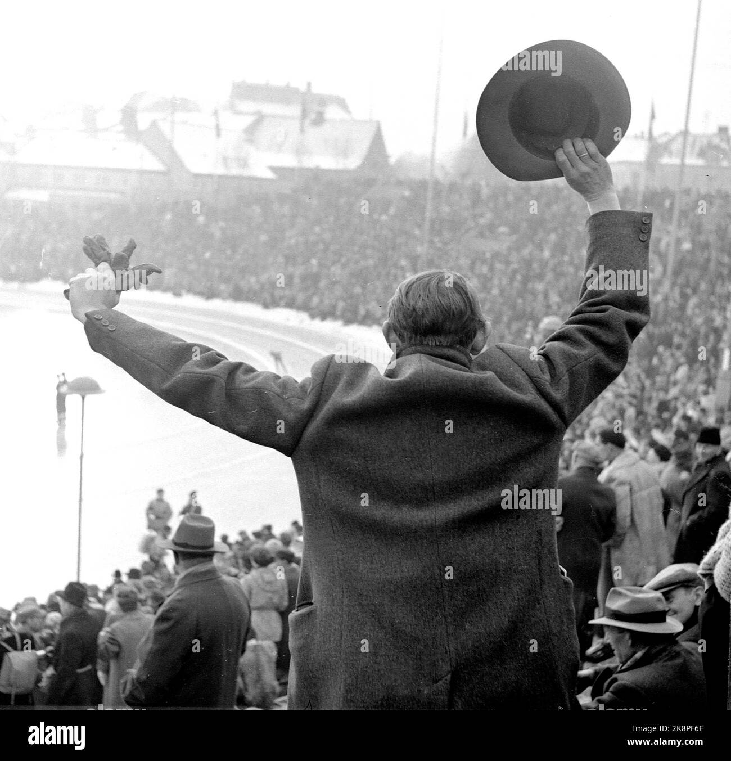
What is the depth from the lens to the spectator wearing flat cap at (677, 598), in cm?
269.3
